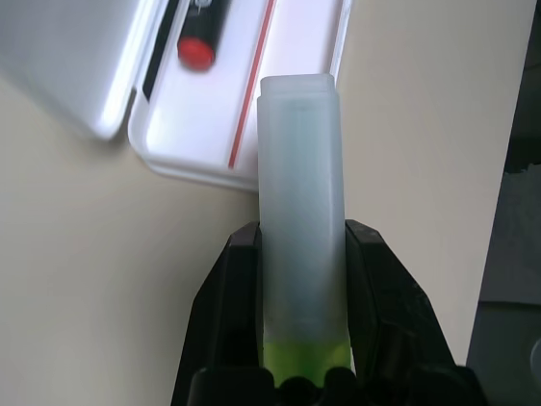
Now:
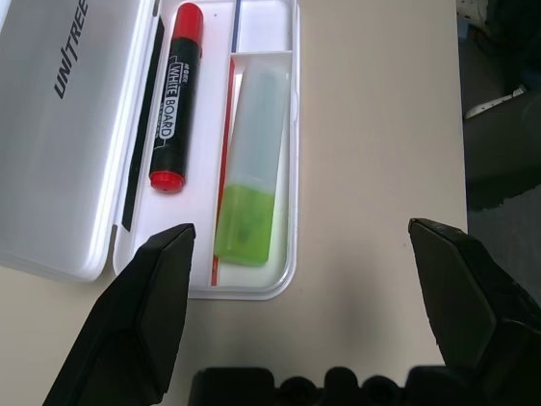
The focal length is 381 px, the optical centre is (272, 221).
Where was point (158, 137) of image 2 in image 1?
[193, 3]
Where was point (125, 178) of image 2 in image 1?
[152, 42]
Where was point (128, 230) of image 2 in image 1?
[147, 99]
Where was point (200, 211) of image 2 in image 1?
[227, 95]
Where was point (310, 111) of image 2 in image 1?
[361, 9]
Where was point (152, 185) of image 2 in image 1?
[179, 56]
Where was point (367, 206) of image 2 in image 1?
[402, 121]
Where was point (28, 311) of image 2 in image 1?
[33, 167]
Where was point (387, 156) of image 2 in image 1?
[435, 73]
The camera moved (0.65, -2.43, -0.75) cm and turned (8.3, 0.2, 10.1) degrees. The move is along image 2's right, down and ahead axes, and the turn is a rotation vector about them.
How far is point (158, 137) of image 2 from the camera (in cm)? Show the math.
Match in image 1: (193, 3)
Lens distortion: small
Without the rotation = (193, 3) rotated by (-8.3, -0.2, -10.1) degrees = (167, 86)
Shift in y = 86 - 137 = -51 px
Pixels from centre = 86 - 221 = -135 px
Depth = (focal length * move down - pixels from centre * move ahead) / shift = (381 * (-2.43) - (-135) * (-0.75)) / (-51) = (-925.83 - 101.25) / (-51) = -1027.08 / (-51) = 20.1 cm
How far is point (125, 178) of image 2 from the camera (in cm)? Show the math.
Match in image 1: (152, 42)
Lens distortion: small
Without the rotation = (152, 42) rotated by (-8.3, -0.2, -10.1) degrees = (133, 127)
Shift in y = 127 - 178 = -51 px
Pixels from centre = 127 - 221 = -94 px
Depth = (focal length * move down - pixels from centre * move ahead) / shift = (381 * (-2.43) - (-94) * (-0.75)) / (-51) = (-925.83 - 70.5) / (-51) = -996.33 / (-51) = 19.5 cm
